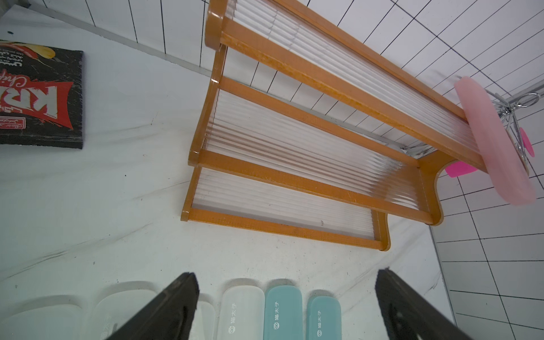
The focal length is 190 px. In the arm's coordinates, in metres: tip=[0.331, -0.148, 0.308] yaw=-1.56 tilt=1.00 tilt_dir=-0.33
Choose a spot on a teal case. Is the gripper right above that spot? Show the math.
Teal case: at (284, 296)
Where the gripper would land: (203, 270)
Offset right in the image ≈ 0.150 m
Offset up in the image ≈ -0.043 m
Image right, in the arm's axes = (cos(yaw), sin(yaw)) = (cos(-1.56), sin(-1.56)) = (0.011, -1.000)
Image up, in the arm's axes = (-sin(yaw), cos(yaw)) = (1.000, 0.011)
Move = offset right · image right + offset up · image up = 0.150 · (0.011, -1.000) + (-0.043) · (1.000, 0.011) = (-0.041, -0.150) m
Goal = tip + move = (0.331, -0.148) + (-0.041, -0.150) = (0.290, -0.298) m
Length of the move = √((-0.041)² + (-0.150)²) = 0.156 m
Lined up (within 0.02 m)? 0.156 ≥ 0.02, so no
